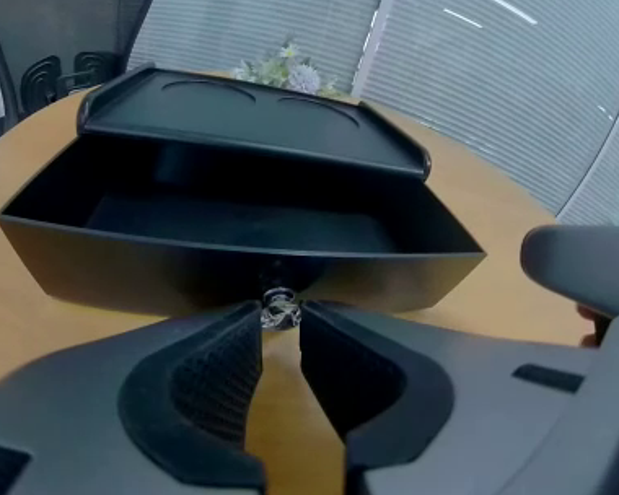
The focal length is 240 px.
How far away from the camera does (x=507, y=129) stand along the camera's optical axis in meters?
0.690

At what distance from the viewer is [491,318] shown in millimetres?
185

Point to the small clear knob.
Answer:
(279, 306)

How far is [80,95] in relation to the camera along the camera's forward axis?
216mm

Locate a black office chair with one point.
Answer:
(65, 17)

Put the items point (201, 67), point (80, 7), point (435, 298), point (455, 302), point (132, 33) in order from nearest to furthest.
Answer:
point (435, 298), point (455, 302), point (80, 7), point (132, 33), point (201, 67)

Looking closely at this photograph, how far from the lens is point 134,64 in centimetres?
70.4

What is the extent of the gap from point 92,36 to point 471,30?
114.5 centimetres

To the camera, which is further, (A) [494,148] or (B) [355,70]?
(A) [494,148]

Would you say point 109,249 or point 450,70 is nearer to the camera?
point 109,249

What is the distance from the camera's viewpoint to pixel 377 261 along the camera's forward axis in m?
0.116

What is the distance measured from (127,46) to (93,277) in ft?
2.838

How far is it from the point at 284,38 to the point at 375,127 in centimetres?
72.6

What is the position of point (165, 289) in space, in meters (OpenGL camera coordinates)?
(-0.068, -0.022, -0.108)

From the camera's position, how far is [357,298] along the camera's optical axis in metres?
0.135

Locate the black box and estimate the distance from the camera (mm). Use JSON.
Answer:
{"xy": [250, 106], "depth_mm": 156}

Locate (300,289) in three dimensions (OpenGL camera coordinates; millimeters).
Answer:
(-4, -20, -119)

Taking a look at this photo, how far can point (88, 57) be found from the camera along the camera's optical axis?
0.400 metres

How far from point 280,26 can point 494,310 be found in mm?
897

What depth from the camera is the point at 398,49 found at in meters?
0.592
